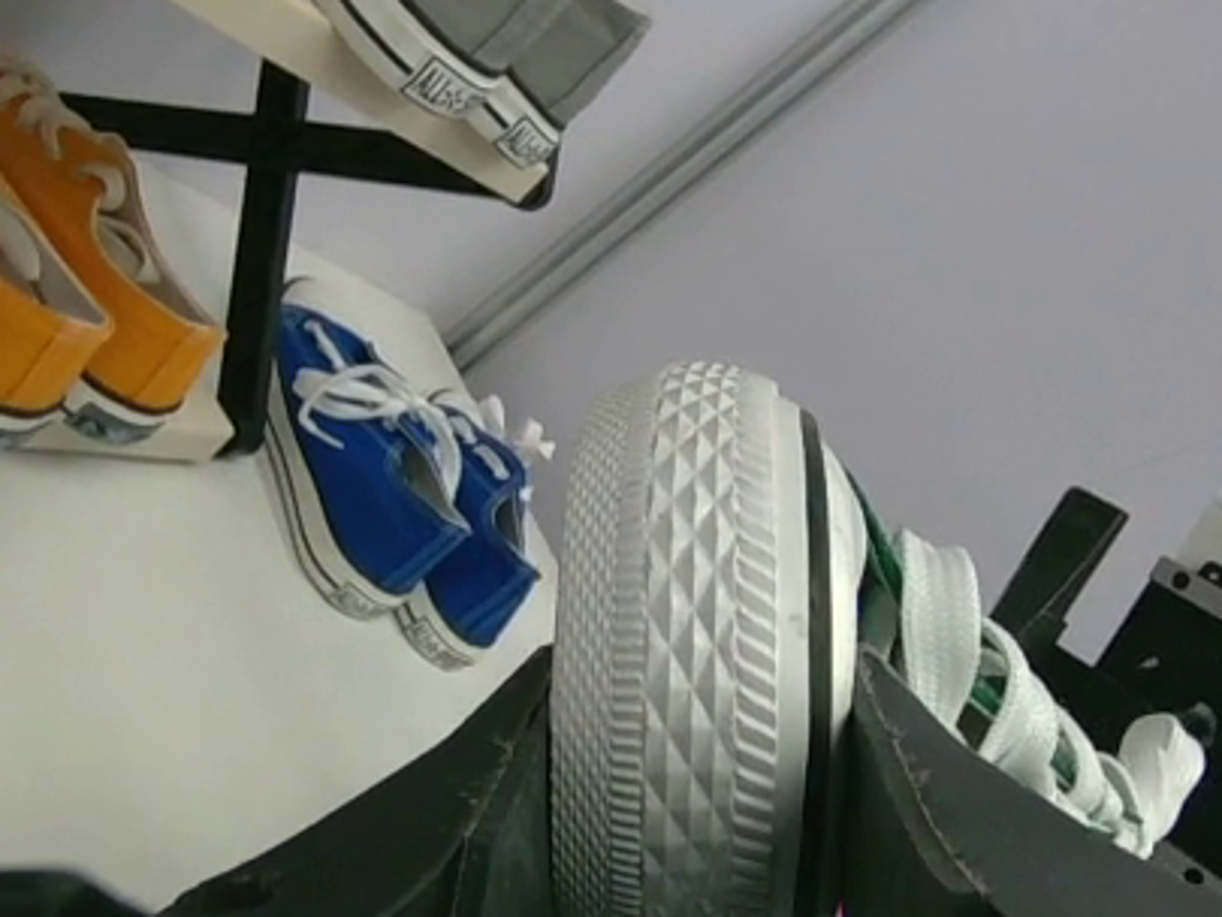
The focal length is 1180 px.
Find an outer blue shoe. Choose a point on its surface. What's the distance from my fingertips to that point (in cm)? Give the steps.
Where the fingertips would meet: at (705, 675), depth ~ 14.9 cm
Outer blue shoe: at (363, 453), depth ~ 63.3 cm
Ahead = object depth - fingertip depth = 63.3 - 14.9 = 48.4 cm
Right of the fingertips ~ -18.0 cm
Down from the fingertips ~ -5.7 cm
Total distance = sqrt(ahead**2 + right**2 + down**2) = sqrt(48.4**2 + (-18.0)**2 + (-5.7)**2) = 52.0 cm
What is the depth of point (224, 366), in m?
0.609
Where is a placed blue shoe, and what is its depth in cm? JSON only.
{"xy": [457, 613], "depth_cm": 65.4}
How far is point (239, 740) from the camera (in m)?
0.496
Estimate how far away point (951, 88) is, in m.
0.916
